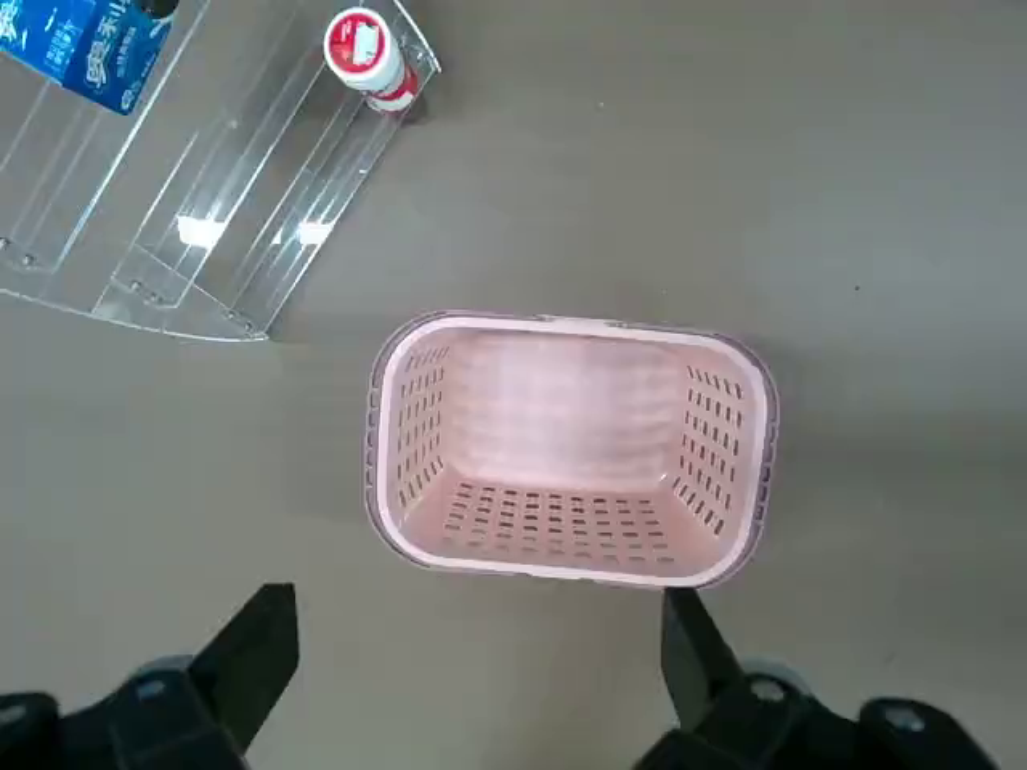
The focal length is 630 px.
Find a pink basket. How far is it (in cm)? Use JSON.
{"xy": [551, 448], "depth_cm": 63.4}
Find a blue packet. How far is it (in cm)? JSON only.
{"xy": [98, 47], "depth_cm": 36.2}
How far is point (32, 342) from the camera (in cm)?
64.3
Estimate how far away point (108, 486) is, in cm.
66.5
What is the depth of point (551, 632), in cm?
67.0
